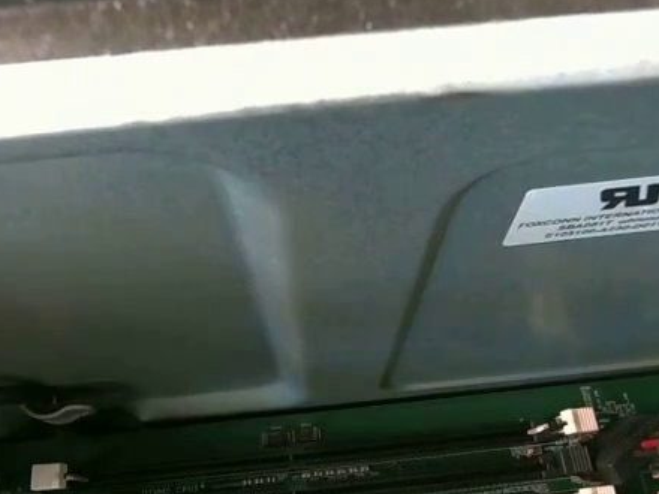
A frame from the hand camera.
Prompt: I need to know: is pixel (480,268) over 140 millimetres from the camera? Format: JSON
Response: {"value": false}

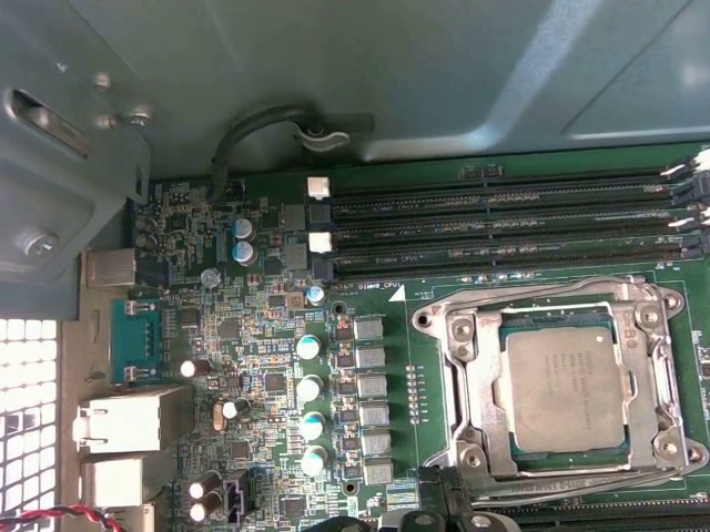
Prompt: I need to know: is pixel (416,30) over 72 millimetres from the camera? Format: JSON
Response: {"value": true}

